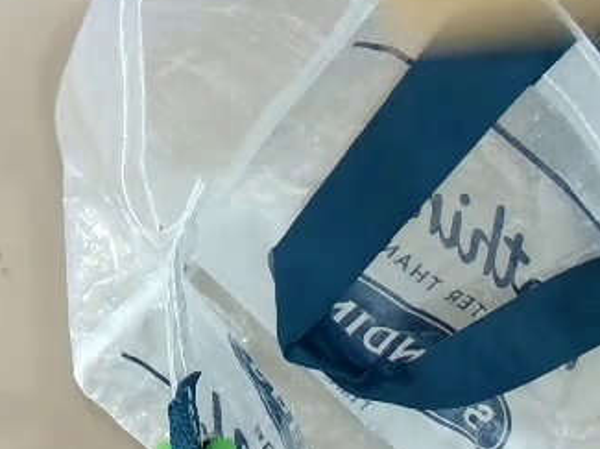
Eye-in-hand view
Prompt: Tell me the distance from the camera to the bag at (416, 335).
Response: The photo places the bag at (416, 335) at a depth of 0.264 metres.

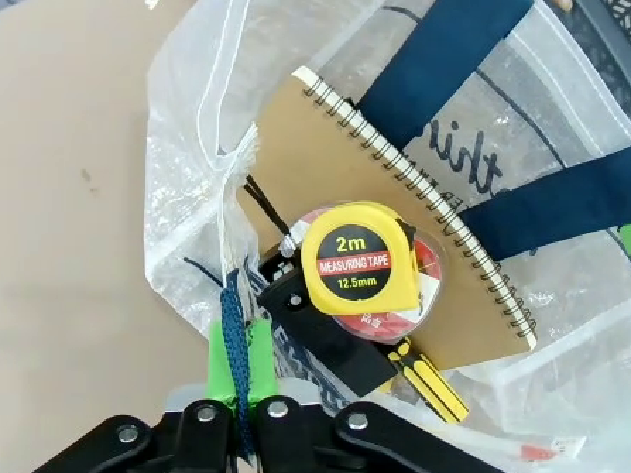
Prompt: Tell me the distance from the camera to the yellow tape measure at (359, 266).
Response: The photo places the yellow tape measure at (359, 266) at a depth of 0.224 metres.

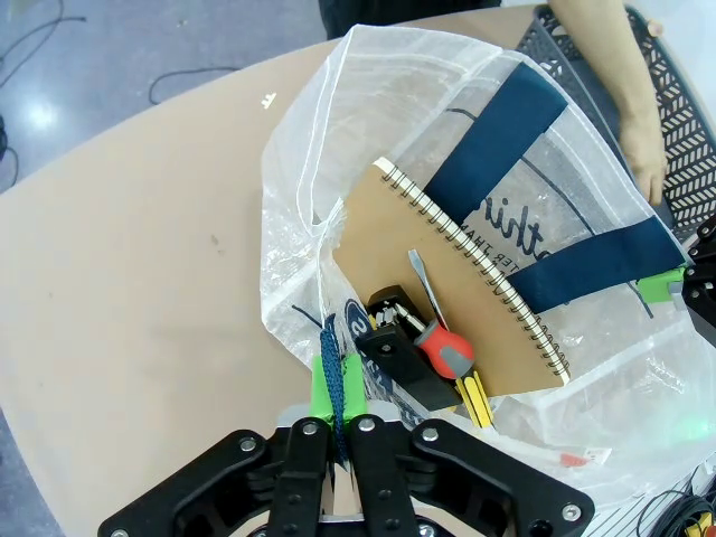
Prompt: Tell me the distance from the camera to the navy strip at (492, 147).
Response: The photo places the navy strip at (492, 147) at a depth of 0.214 metres.

